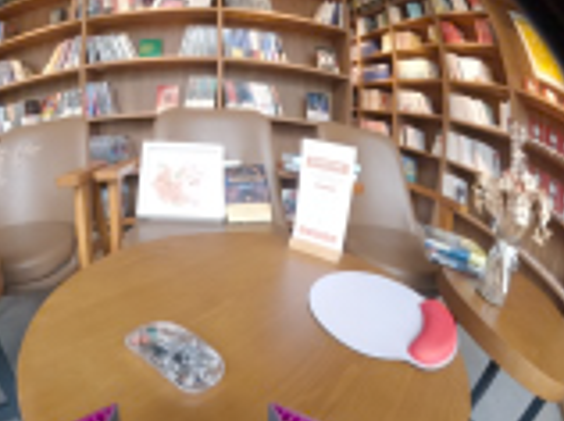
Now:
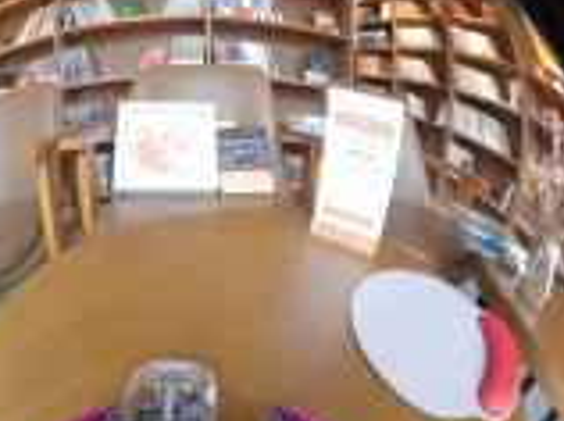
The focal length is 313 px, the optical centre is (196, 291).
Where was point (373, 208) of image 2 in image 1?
[335, 227]
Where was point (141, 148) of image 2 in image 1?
[160, 181]
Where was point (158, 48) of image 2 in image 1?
[174, 87]
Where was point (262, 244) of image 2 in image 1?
[252, 254]
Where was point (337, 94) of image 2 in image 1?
[308, 143]
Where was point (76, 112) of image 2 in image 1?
[98, 143]
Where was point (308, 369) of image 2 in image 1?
[274, 321]
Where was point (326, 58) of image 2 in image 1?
[327, 97]
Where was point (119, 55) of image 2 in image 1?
[139, 91]
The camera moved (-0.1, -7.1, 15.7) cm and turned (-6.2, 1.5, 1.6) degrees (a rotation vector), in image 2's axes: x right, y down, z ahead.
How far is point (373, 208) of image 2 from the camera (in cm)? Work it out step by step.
Match in image 1: (335, 227)
Lens distortion: too large to triangulate
Depth by eye ≈ 37.3 cm
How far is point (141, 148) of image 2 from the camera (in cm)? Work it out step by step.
Match in image 1: (160, 181)
Lens distortion: too large to triangulate
Depth by eye ≈ 83.9 cm
